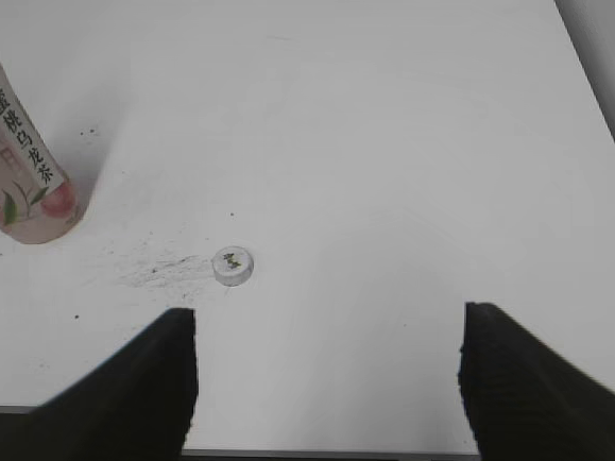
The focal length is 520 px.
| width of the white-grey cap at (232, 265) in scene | 2.9 cm |
